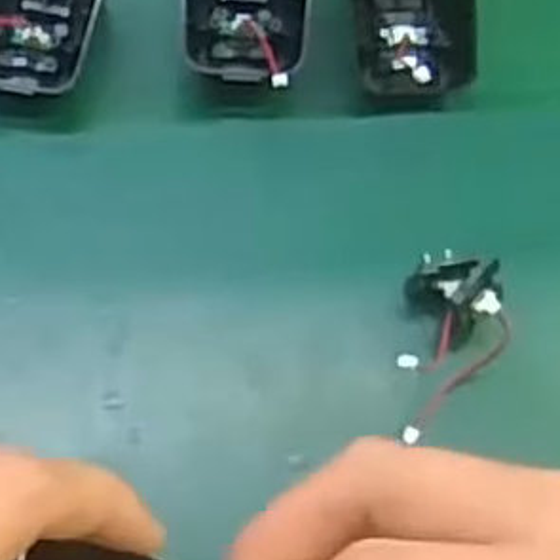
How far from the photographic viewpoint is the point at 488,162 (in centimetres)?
43.0

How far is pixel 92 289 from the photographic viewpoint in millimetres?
385

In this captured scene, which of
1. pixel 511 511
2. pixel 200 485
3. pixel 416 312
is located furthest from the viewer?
pixel 416 312

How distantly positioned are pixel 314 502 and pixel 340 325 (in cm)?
13.6

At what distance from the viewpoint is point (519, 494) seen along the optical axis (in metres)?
0.24

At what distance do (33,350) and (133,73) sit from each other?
0.424ft

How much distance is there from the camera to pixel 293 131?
1.411 feet

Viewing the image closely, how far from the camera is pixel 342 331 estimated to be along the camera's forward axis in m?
0.38

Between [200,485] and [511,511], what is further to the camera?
[200,485]

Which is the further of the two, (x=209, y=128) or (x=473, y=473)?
(x=209, y=128)

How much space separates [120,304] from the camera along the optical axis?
382 mm

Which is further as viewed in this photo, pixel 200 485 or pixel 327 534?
pixel 200 485

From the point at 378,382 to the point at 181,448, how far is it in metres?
0.06

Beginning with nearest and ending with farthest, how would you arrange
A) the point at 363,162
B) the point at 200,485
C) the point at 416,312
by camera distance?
the point at 200,485 < the point at 416,312 < the point at 363,162

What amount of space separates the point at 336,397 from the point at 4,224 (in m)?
0.12

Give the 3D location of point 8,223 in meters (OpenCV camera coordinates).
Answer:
(-0.088, -0.018, 0.392)

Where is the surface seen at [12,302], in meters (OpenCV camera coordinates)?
(-0.083, 0.007, 0.377)

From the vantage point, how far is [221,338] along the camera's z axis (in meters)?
0.38

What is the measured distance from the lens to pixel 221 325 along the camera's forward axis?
380 millimetres

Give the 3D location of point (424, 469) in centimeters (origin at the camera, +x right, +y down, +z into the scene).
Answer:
(2.8, 3.7, 25.0)

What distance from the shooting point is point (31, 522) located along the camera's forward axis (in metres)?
0.23

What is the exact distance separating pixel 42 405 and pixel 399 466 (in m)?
0.15

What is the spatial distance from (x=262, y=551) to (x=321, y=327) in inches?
5.37
